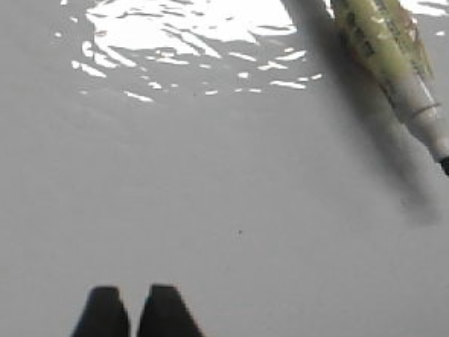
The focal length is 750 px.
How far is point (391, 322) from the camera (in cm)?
24.1
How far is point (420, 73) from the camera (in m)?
0.267
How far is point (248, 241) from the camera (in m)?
0.246
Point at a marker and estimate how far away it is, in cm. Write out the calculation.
Location: (381, 35)
Edges: (347, 48), (402, 8)
Size in pixels = sqrt((402 - 347)^2 + (48 - 8)^2) = 68 px
Actual size: about 2.4 cm
Depth = focal length * actual size / size in pixels = 750 * 2.4 / 68 = 26.5 cm
